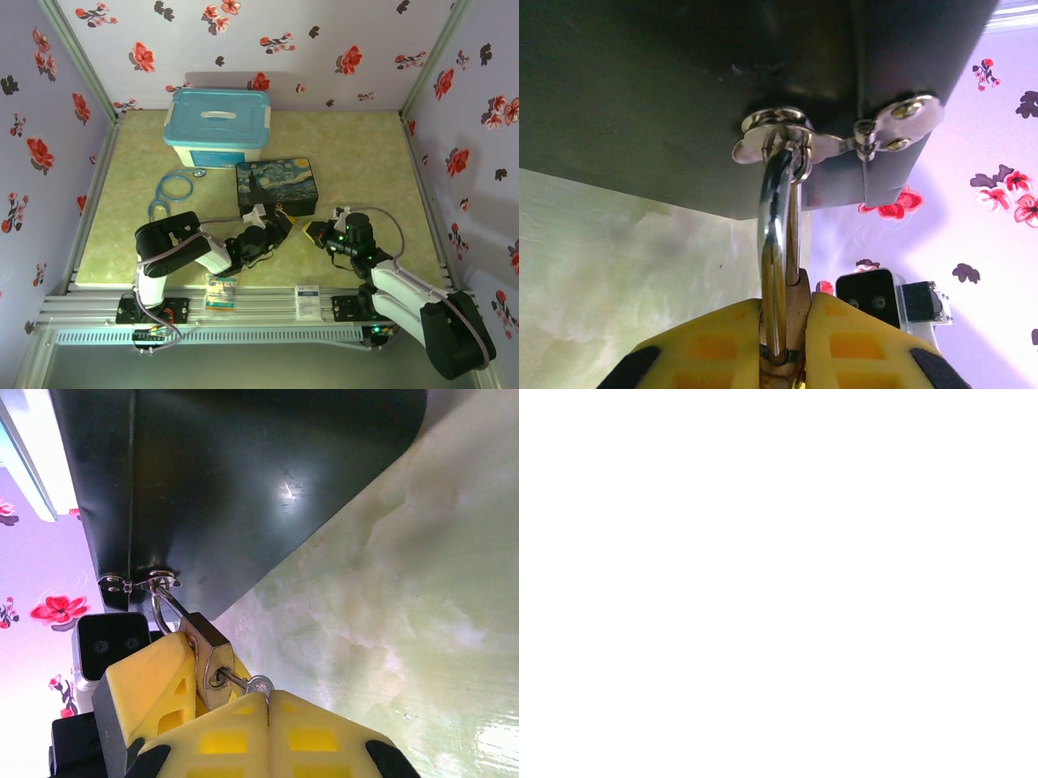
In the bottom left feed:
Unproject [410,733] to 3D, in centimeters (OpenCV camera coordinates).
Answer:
(6.2, 6.3, 13.1)

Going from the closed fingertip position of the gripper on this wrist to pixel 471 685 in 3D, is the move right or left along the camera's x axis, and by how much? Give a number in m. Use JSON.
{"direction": "right", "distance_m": 0.069}

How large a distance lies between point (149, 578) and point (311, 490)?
0.280 ft

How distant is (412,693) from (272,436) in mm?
111

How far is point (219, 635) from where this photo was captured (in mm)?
114

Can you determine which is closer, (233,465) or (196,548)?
(233,465)

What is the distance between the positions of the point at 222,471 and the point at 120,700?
0.088 m

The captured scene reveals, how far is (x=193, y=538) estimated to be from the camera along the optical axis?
121 millimetres

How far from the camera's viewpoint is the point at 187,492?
0.307ft

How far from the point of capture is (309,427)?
8.1 centimetres

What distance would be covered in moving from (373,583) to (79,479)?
0.380ft

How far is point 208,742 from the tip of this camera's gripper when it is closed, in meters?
0.026

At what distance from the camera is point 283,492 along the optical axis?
105 millimetres

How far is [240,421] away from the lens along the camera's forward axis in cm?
7.4

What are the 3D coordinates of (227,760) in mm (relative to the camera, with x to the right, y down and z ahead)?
(-6, 33, 59)

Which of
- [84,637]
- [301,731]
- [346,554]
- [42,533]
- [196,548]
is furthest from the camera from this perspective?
[42,533]

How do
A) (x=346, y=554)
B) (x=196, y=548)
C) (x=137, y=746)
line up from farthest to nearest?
(x=346, y=554) → (x=196, y=548) → (x=137, y=746)

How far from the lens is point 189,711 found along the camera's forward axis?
117 millimetres

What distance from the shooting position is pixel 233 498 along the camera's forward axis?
0.101 meters

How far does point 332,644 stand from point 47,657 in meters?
0.748

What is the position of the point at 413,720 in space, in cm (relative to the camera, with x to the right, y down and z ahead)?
(6.3, 5.6, 12.9)

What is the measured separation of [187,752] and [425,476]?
11.3 centimetres

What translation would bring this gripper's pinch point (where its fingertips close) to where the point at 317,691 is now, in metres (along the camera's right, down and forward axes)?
(0.032, 0.029, 0.098)

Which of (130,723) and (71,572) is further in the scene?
(71,572)

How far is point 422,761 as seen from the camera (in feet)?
0.417

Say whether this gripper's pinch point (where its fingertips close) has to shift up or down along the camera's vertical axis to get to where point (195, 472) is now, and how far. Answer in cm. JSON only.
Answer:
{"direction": "up", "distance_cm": 6.7}
